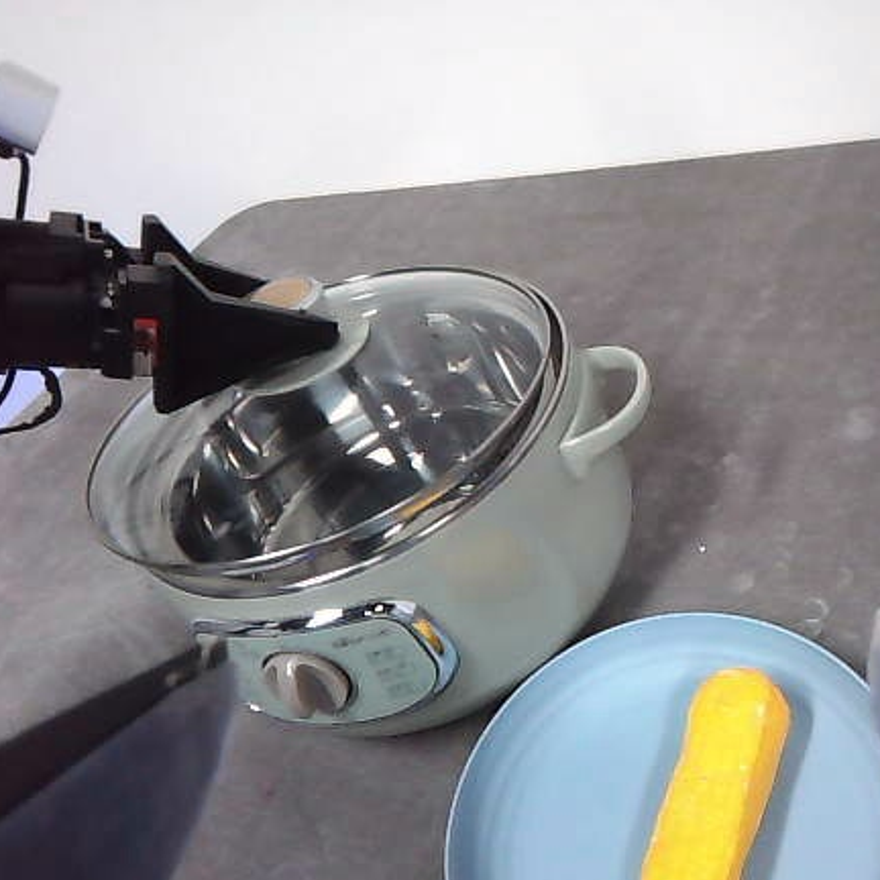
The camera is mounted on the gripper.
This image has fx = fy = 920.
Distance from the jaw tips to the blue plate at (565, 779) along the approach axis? About 23.3 centimeters.
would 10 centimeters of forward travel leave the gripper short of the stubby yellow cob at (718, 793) Yes.
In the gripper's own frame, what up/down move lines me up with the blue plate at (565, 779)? Down by 20.9 centimeters.
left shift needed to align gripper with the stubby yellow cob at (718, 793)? No.
